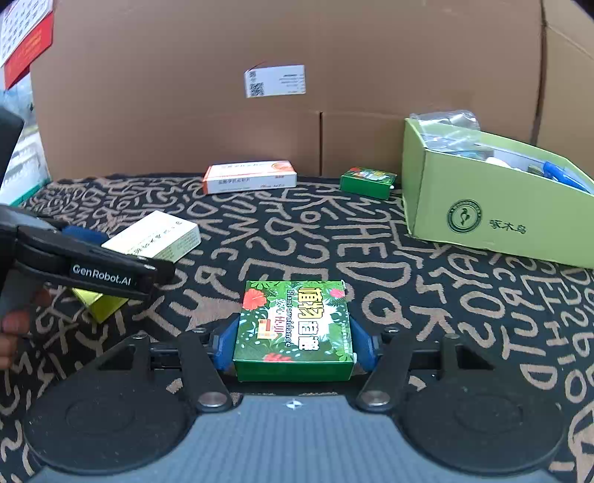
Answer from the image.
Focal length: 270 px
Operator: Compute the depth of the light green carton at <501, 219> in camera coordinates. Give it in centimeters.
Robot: About 19.8 centimeters from the camera.
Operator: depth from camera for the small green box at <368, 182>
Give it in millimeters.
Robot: It's roughly 308 millimeters from the lens.
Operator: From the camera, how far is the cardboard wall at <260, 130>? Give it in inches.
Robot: I'd say 14.0 inches.
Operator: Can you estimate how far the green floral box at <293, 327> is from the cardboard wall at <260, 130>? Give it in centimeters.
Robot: I get 31.2 centimeters.
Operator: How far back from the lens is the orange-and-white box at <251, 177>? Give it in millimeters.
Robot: Estimated at 319 millimeters.
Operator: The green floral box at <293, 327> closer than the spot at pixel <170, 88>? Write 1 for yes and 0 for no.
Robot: 1
